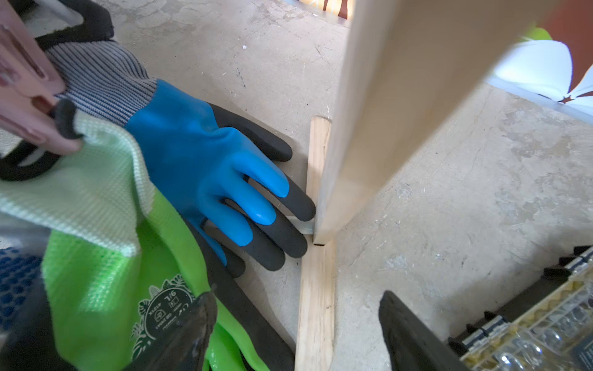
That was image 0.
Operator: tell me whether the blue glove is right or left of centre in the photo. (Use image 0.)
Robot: left
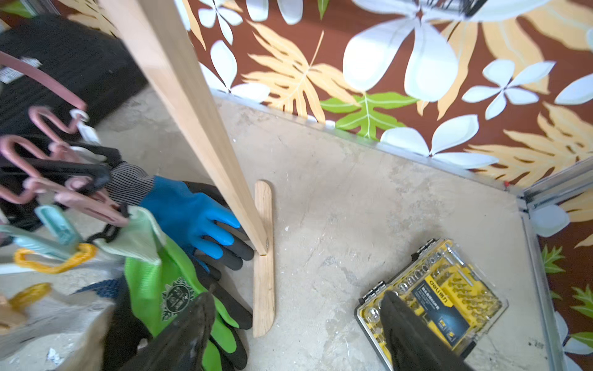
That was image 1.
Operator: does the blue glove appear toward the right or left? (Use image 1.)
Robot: left
